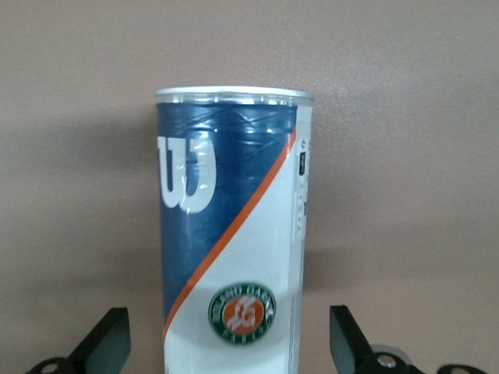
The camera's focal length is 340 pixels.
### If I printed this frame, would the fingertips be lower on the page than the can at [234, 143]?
yes

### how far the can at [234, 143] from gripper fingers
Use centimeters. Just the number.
8.7

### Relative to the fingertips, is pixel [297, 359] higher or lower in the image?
lower

